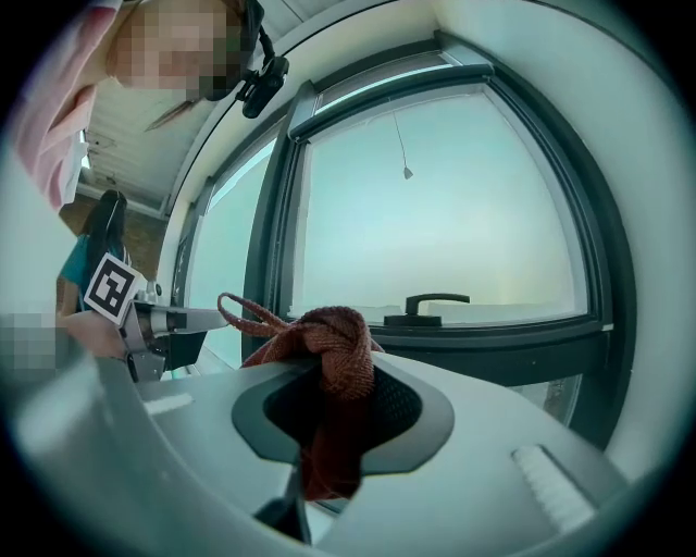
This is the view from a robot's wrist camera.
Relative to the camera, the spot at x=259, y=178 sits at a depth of 32 in.
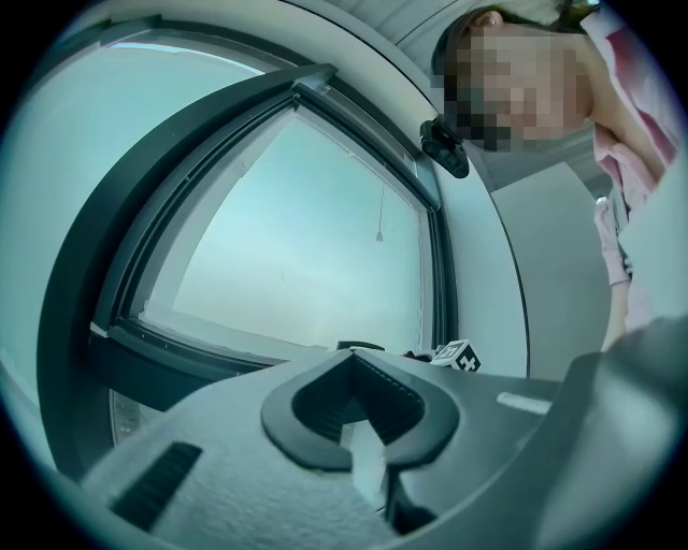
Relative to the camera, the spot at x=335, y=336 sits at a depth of 14 in.
